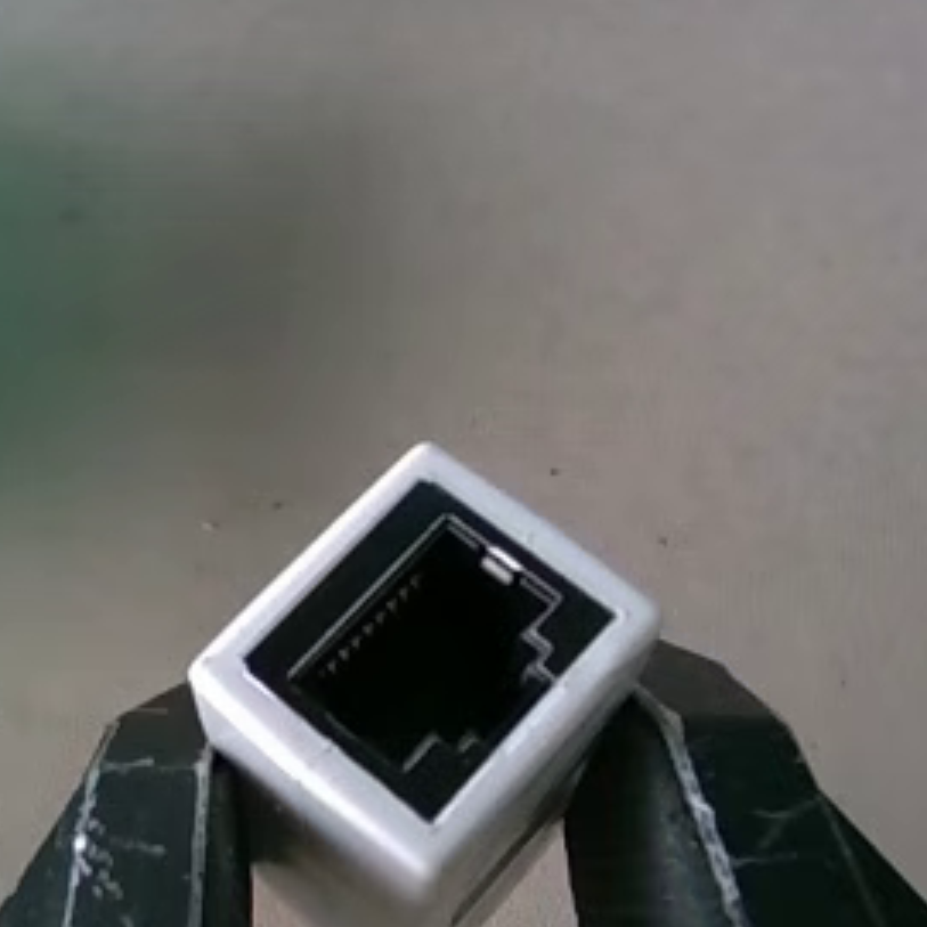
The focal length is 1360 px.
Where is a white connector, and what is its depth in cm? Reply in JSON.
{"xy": [419, 685], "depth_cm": 8.3}
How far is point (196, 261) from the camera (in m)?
0.16
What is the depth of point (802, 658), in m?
0.13
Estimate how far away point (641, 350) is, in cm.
15.2
